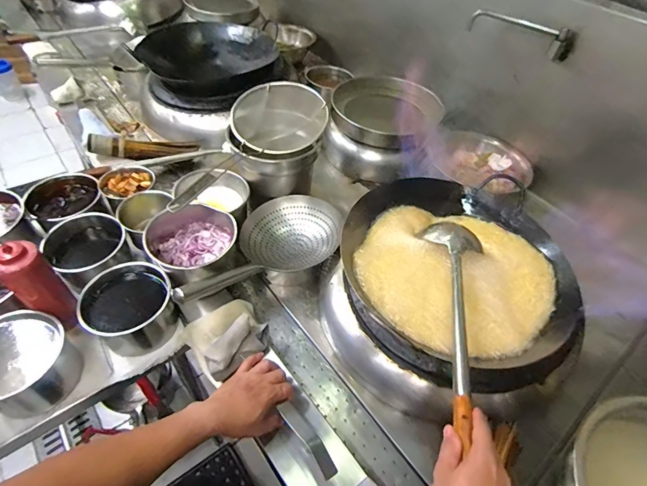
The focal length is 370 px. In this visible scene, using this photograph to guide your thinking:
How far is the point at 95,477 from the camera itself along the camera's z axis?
399 mm

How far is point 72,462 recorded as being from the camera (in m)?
0.393

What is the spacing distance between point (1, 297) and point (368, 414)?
2.294 feet

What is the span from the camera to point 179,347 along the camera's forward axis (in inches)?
29.08

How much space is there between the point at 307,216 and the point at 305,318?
0.827 ft

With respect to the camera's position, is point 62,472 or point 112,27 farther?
point 112,27

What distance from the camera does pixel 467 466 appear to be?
403mm

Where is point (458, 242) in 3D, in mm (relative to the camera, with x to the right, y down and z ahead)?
(264, -1, 733)

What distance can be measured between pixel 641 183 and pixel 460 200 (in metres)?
0.605

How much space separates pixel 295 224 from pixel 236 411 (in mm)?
493

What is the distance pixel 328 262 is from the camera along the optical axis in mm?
832

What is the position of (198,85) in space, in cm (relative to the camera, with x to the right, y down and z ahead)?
(-38.8, -48.6, 115.9)

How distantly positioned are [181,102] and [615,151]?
51.43 inches

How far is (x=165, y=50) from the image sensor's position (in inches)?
50.02

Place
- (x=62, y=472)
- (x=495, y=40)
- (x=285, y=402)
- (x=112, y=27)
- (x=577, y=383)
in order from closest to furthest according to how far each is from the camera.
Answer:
1. (x=62, y=472)
2. (x=285, y=402)
3. (x=577, y=383)
4. (x=495, y=40)
5. (x=112, y=27)

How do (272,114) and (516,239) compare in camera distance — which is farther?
(272,114)

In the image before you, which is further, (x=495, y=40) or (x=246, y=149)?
(x=495, y=40)

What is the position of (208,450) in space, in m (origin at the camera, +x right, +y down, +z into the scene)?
(-0.401, 0.723, 1.302)

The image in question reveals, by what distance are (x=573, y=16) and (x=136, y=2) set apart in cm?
175.9

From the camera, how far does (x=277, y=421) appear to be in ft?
1.961

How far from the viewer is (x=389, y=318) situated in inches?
25.59

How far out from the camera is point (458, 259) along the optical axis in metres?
0.707

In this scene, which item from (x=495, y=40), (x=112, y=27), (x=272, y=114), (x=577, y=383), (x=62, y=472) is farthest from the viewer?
(x=112, y=27)
